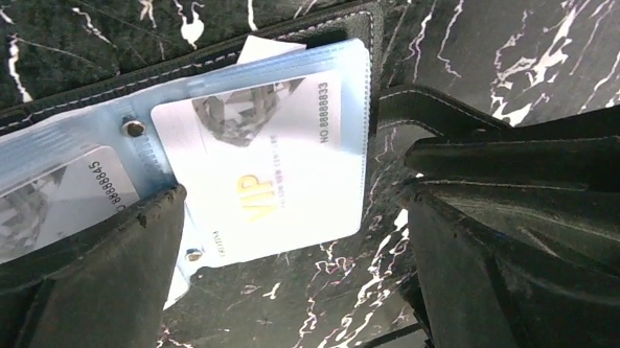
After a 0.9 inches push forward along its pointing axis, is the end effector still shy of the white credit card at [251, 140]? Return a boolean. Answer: false
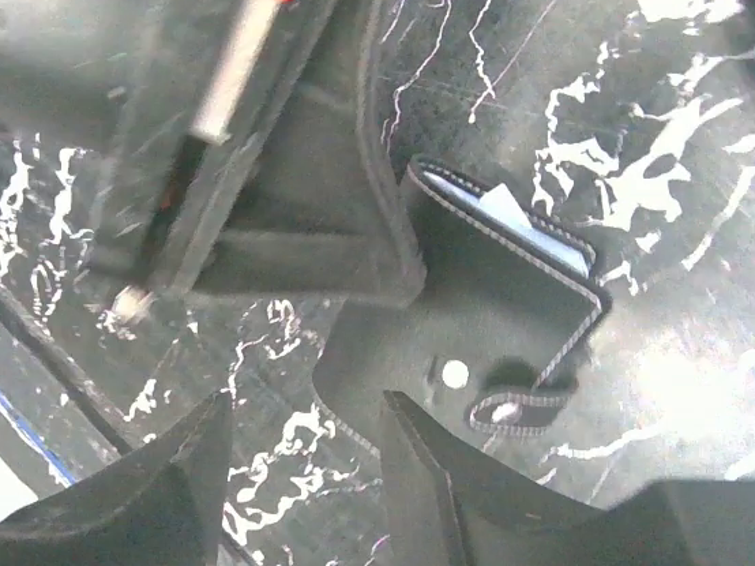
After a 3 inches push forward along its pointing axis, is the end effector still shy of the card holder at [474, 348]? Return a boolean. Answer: false
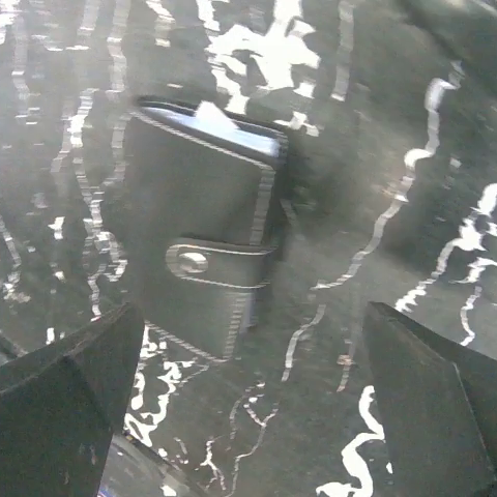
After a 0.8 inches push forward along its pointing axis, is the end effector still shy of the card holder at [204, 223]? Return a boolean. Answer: true
